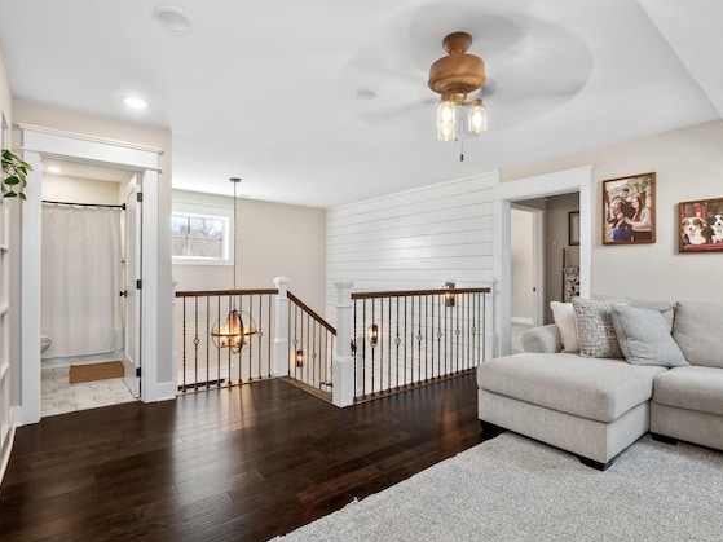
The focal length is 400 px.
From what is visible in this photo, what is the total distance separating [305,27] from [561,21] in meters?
1.32

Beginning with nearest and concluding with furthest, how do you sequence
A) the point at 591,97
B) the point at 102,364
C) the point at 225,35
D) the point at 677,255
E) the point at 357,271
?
the point at 225,35, the point at 591,97, the point at 677,255, the point at 102,364, the point at 357,271

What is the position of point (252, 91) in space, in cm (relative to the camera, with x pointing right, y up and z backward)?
(-77, 129, -285)

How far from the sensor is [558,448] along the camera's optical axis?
248 cm

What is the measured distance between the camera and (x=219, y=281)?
6.55 meters

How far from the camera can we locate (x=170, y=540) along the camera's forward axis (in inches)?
66.7

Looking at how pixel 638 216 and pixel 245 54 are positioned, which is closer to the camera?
pixel 245 54

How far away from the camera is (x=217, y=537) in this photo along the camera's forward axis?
1.71 metres

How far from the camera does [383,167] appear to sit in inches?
188

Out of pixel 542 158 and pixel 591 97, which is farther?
pixel 542 158

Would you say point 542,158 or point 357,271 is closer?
point 542,158

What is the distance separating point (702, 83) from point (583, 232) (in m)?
1.68

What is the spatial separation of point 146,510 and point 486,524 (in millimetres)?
1599

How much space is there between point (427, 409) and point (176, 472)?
191 centimetres

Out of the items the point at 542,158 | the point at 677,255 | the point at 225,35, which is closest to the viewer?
the point at 225,35

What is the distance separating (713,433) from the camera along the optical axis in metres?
2.37

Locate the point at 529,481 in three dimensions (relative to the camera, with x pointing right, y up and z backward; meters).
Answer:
(0.91, -1.14, -2.12)

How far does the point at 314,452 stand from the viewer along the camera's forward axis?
8.22ft

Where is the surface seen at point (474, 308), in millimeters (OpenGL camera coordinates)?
(1356, -451, -4728)

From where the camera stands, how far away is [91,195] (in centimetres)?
532

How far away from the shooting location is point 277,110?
3.17m

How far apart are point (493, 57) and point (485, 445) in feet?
7.97

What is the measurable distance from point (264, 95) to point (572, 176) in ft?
10.2
